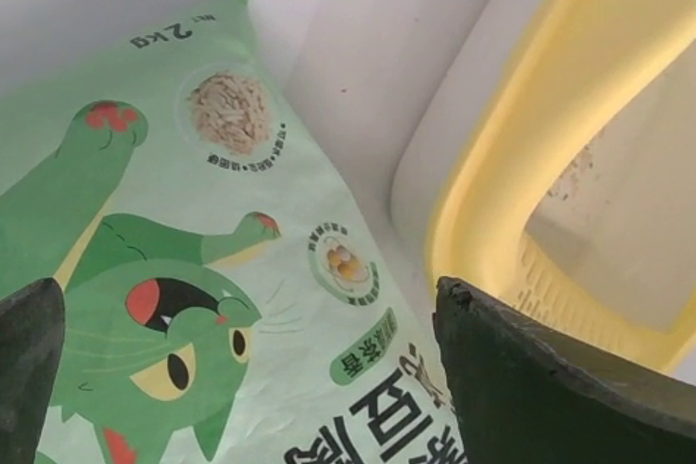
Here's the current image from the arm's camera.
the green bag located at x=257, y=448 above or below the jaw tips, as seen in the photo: Below.
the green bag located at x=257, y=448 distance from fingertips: 10.9 cm.
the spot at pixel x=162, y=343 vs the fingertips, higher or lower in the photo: Lower.
